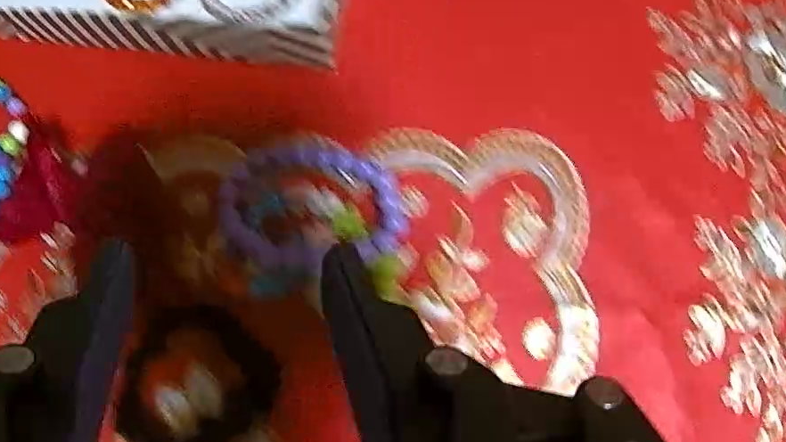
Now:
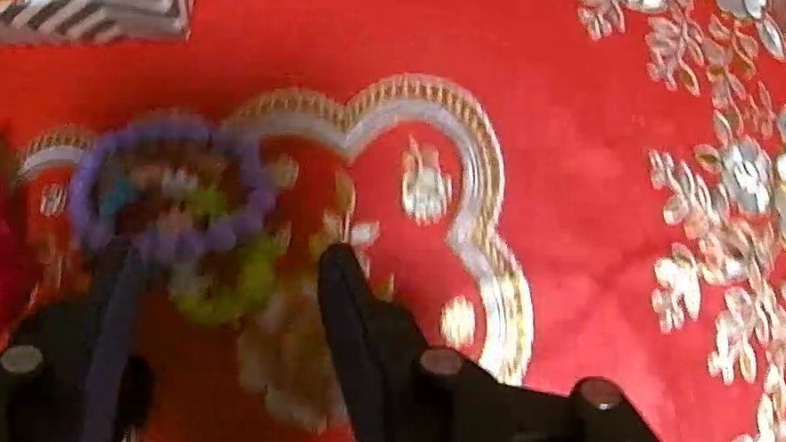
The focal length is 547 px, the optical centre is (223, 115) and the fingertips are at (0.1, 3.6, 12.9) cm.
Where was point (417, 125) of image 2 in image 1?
[523, 174]
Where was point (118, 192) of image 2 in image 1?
[266, 203]
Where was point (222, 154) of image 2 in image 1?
[364, 181]
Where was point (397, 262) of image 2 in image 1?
[496, 287]
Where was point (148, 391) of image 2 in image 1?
[275, 380]
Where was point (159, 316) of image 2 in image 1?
[291, 315]
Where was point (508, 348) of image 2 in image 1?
[577, 365]
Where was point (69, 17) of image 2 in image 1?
[217, 35]
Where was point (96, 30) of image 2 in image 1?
[245, 52]
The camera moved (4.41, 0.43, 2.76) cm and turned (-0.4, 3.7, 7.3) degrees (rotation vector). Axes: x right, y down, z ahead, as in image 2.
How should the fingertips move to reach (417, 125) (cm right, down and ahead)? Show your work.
Same point in image 1: (523, 174)
Lens distortion: too large to triangulate
Depth by eye: about 17.2 cm
Right of the camera: about 6.4 cm
Down from the camera: about 0.3 cm
Offset = (right, down, depth) - fingertips = (6.4, 0.3, 17.2) - (0.1, 3.6, 12.9) = (6.3, -3.3, 4.3) cm
Is that point where the fingertips would close? no
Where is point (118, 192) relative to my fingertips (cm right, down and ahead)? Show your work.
Same point in image 1: (266, 203)
Lens distortion: small
Corrected for the turn = (266, 203) rotated by (0.4, -3.7, -7.3) degrees = (241, 195)
Disparity in x = 241 - 118 = 123 px
Pixels from centre = 241 - 223 = 18 px
Depth = (focal length * move right - pixels from centre * move ahead) / disparity = (547 * 4.41 - 18 * 2.76) / 123 = (2412.27 - 49.68) / 123 = 2362.59 / 123 = 19.2 cm
Right of the camera = (x - centre x) * depth / focal length = (118 - 223) * 19.2 / 547 = -3.7 cm
Down from the camera = (y - centre y) * depth / focal length = (192 - 115) * 19.2 / 547 = 2.7 cm
Offset = (right, down, depth) - fingertips = (-3.7, 2.7, 19.2) - (0.1, 3.6, 12.9) = (-3.8, -0.9, 6.3) cm
Is that point where the fingertips would close? no
